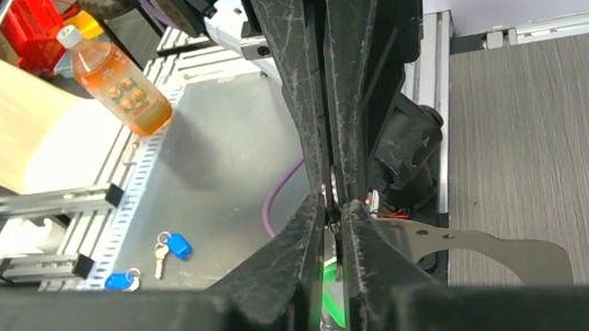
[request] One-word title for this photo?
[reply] Workbench
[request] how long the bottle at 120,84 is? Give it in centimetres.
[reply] Around 20.3 cm long.
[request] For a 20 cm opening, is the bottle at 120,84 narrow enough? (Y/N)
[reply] Y
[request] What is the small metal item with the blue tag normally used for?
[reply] opening a lock
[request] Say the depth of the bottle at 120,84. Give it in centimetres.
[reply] 73.0 cm.
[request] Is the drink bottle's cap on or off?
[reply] The bottle's white cap is on.
